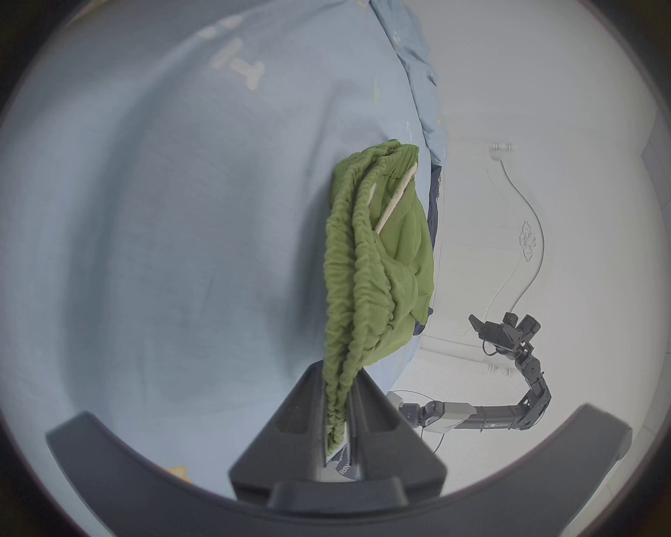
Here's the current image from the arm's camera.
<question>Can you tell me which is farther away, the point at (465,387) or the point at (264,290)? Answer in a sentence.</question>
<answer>The point at (465,387) is farther.</answer>
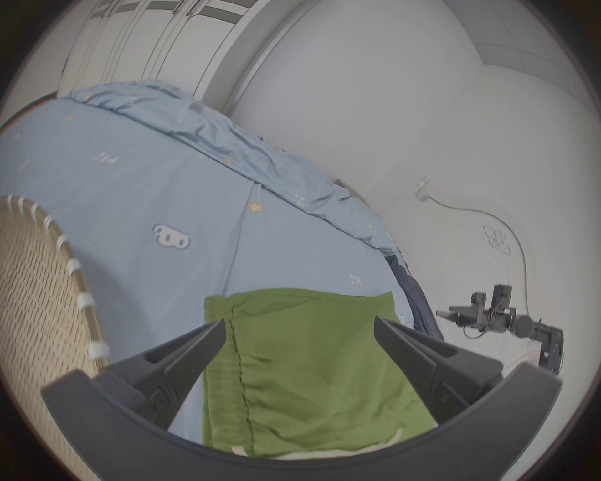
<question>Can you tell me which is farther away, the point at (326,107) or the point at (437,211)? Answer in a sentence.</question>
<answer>The point at (326,107) is farther.</answer>
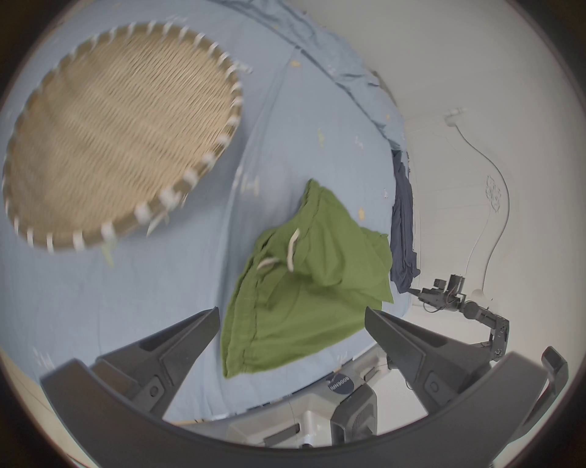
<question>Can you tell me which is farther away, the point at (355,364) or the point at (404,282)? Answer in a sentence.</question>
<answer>The point at (404,282) is farther.</answer>
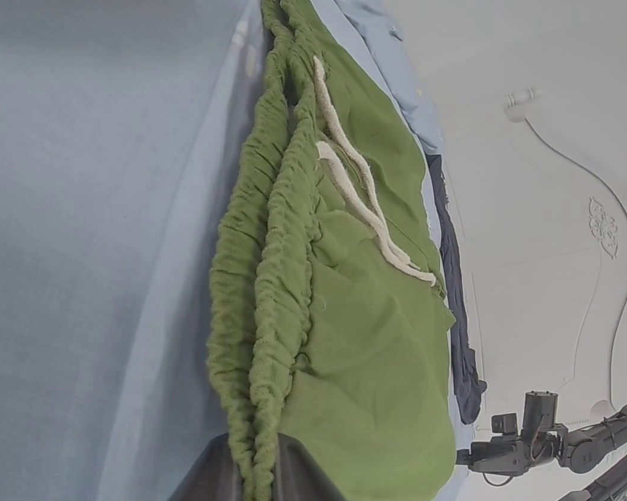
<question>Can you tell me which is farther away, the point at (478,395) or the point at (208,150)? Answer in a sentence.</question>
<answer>The point at (478,395) is farther.</answer>
